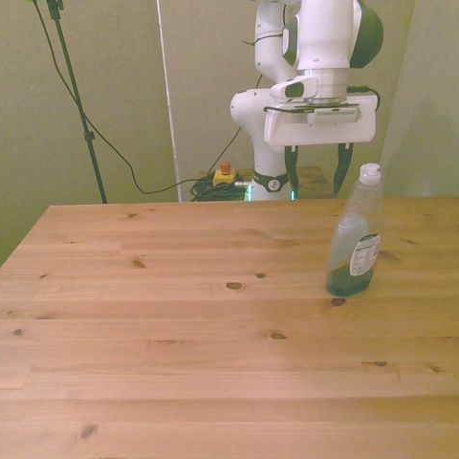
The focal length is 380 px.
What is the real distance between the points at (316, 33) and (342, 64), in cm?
6.4
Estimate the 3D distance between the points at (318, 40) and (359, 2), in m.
0.213
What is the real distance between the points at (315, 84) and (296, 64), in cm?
10.8
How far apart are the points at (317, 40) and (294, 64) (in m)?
0.105
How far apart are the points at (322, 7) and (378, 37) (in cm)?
15.6
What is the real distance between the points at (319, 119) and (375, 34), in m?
0.179
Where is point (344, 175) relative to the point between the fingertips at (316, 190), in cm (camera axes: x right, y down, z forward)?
4.9, -2.7, -1.8
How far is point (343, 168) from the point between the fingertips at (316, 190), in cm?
6.4
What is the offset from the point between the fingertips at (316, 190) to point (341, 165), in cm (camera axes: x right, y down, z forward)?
4.1, -4.4, -2.6
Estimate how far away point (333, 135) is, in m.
0.672
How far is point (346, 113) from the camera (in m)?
0.663
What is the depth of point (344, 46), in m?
0.603
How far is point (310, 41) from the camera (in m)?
0.605
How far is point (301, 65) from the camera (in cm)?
63.4
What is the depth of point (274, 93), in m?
0.643
